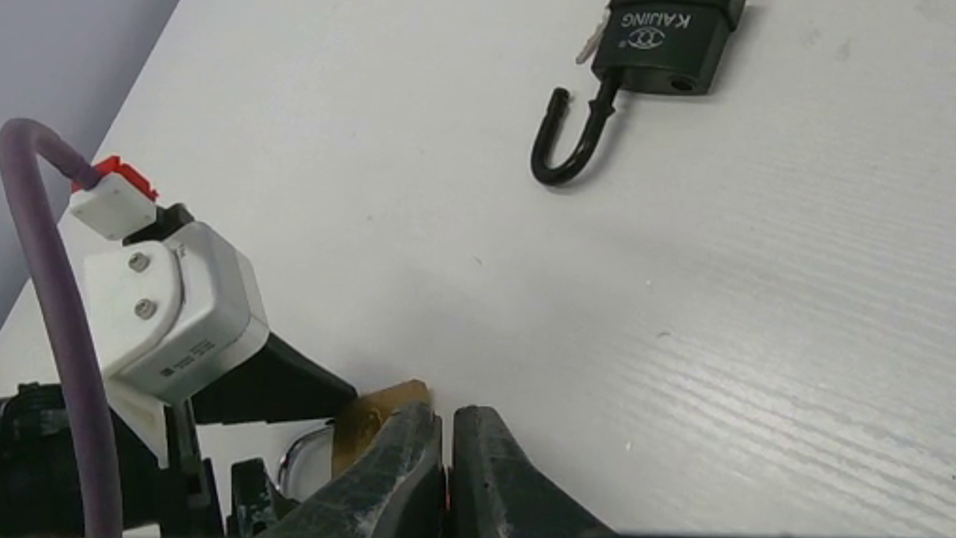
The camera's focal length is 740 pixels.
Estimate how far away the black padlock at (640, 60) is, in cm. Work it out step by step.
Physical span: about 5.4 cm
Edge pixels: (600, 39), (704, 93)
Span in pixels = sqrt((704 - 600)^2 + (93 - 39)^2) = 117 px
Distance from the camera = focal length * physical span / span in pixels = 740 * 5.4 / 117 = 34.2 cm
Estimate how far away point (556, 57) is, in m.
0.385
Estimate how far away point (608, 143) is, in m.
0.346
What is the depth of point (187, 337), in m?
0.213
